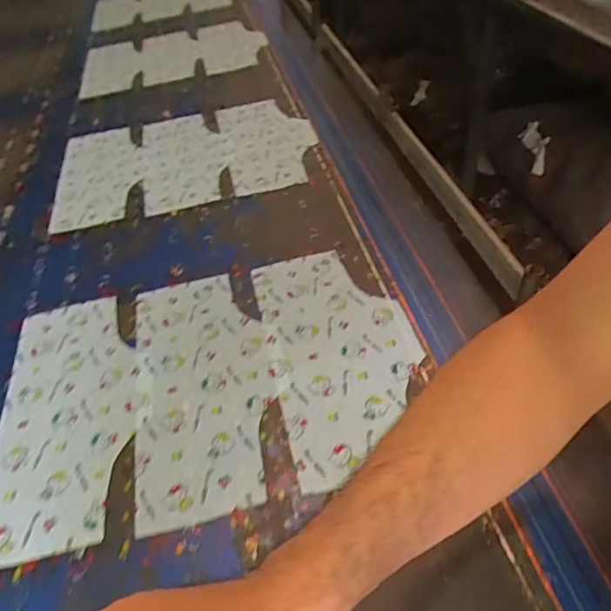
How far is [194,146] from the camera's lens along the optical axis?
919mm

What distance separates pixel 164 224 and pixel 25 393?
317mm

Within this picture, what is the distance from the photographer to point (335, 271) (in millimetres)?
670

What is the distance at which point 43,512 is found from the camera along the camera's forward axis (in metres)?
0.479

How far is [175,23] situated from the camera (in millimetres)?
1285

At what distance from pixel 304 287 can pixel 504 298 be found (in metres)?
0.245

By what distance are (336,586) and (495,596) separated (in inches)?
8.05

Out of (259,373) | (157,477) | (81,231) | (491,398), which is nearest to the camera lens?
(491,398)

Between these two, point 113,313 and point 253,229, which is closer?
point 113,313

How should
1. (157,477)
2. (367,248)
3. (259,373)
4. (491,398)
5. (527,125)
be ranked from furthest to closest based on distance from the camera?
1. (527,125)
2. (367,248)
3. (259,373)
4. (157,477)
5. (491,398)

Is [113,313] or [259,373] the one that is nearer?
[259,373]

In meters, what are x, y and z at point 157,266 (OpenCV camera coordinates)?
(-0.207, -0.054, 0.717)

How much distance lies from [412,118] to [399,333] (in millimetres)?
2110

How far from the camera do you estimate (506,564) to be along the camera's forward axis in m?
0.416

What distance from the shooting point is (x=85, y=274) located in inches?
28.04

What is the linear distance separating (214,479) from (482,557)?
9.60 inches

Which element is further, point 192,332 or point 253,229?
point 253,229

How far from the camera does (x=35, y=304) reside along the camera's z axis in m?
0.682

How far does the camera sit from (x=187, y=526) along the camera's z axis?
460mm

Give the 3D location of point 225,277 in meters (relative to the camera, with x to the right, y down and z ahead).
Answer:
(-0.106, -0.038, 0.684)

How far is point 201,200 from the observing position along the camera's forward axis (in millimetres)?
809

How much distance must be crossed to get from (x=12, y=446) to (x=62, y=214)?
1.350 feet

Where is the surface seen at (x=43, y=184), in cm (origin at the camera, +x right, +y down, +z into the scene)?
(-45.3, -21.0, 88.9)
